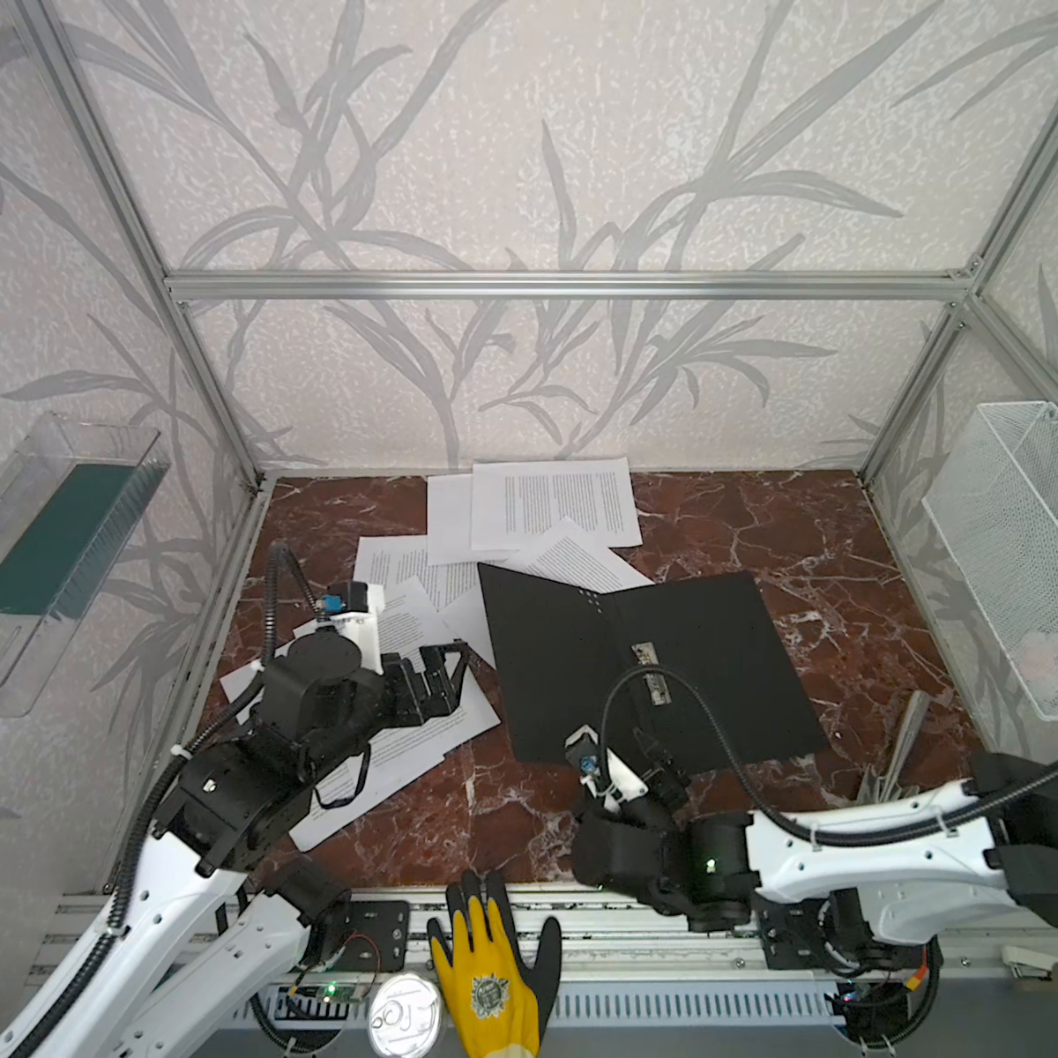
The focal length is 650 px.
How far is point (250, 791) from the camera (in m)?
0.466
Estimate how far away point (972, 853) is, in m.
0.441
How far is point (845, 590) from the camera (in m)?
1.078
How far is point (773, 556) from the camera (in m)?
1.123
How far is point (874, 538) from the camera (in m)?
1.156
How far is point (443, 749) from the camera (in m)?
0.904
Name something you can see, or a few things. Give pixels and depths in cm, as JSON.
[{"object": "black folder", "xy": [696, 663], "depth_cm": 99.6}, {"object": "silver metal folder clip", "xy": [644, 651], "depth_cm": 99.5}, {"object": "printed paper", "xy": [515, 503], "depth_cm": 119.1}, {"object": "yellow black work glove", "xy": [478, 928], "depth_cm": 73.8}, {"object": "printed paper", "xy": [382, 562], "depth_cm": 110.5}, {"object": "printed paper back underneath", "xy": [450, 500], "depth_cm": 118.9}]
